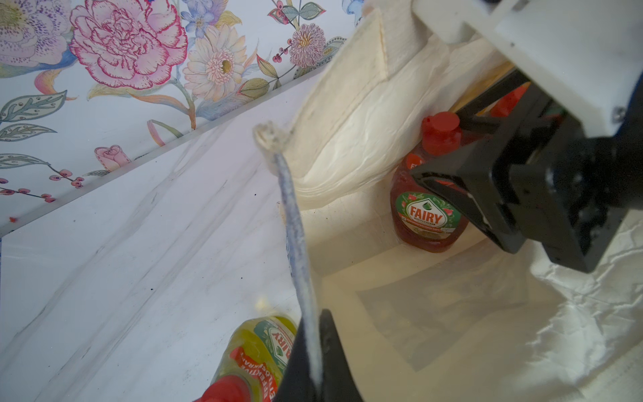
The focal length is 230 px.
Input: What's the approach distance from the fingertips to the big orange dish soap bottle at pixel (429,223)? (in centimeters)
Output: 14.9
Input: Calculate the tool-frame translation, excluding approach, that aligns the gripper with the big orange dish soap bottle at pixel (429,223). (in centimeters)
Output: right: 12.4, down: 5.2
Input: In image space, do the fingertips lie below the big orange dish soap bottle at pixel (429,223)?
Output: yes
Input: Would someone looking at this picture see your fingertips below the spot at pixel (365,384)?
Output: no
